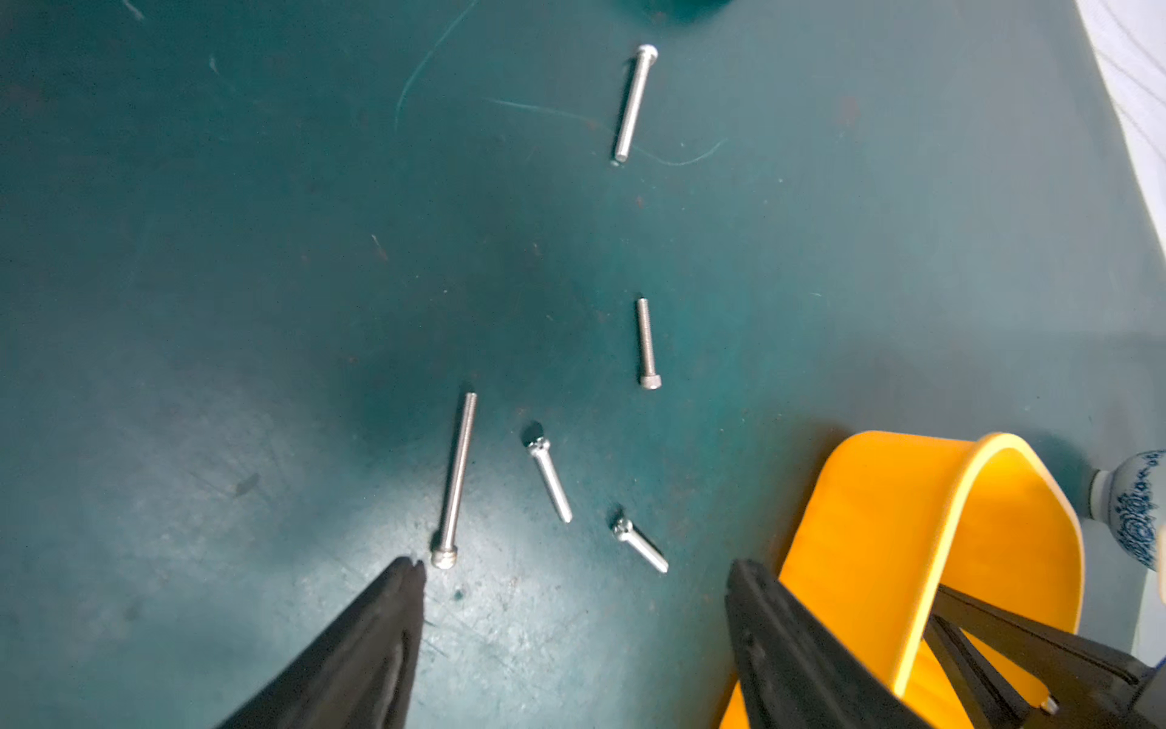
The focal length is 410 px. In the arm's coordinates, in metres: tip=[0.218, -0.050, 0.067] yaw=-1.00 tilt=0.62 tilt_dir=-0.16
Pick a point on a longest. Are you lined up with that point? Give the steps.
Longest: pixel (454, 480)
Spot straight below the gripper: (510, 500)
Offset right in the image ≈ -0.020 m
Offset up in the image ≈ 0.010 m
Image right, in the arm's axes = (cos(yaw), sin(yaw)) = (cos(-1.00), sin(-1.00)) = (0.540, -0.841)
Image up, in the arm's axes = (-sin(yaw), cos(yaw)) = (0.841, 0.540)
Move = offset right × image right + offset up × image up = -0.020 × (0.540, -0.841) + 0.010 × (0.841, 0.540) = (-0.002, 0.022) m
Target = tip + move = (0.218, -0.050) + (-0.002, 0.022) = (0.216, -0.028) m
Length of the move = √((-0.002)² + 0.022²) = 0.022 m
Lined up (within 0.02 m)? 0.022 ≥ 0.02, so no
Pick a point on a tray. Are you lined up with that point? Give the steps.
Tray: pixel (884, 506)
Spot straight below the gripper: (510, 500)
Offset right in the image ≈ 0.159 m
Offset up in the image ≈ -0.014 m
Image right, in the arm's axes = (cos(yaw), sin(yaw)) = (cos(-1.00), sin(-1.00)) = (0.540, -0.841)
Image up, in the arm's axes = (-sin(yaw), cos(yaw)) = (0.841, 0.540)
Move = offset right × image right + offset up × image up = 0.159 × (0.540, -0.841) + (-0.014) × (0.841, 0.540) = (0.074, -0.141) m
Target = tip + move = (0.218, -0.050) + (0.074, -0.141) = (0.292, -0.191) m
Length of the move = √(0.074² + (-0.141)²) = 0.159 m
Lined up (within 0.02 m)? 0.159 ≥ 0.02, so no
